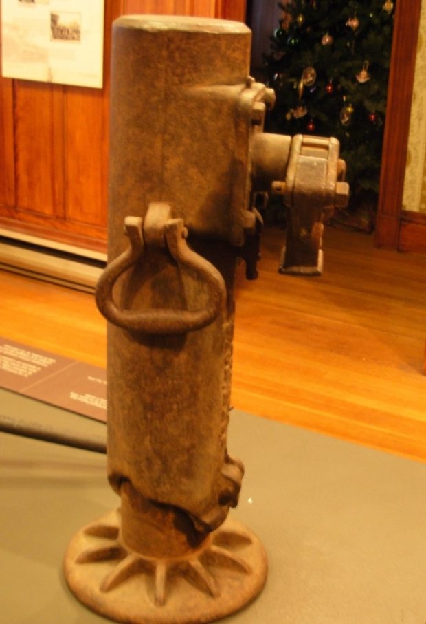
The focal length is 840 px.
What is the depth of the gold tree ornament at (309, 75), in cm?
536.7
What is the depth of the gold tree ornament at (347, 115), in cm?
529.7
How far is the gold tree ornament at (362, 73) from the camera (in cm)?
523.4
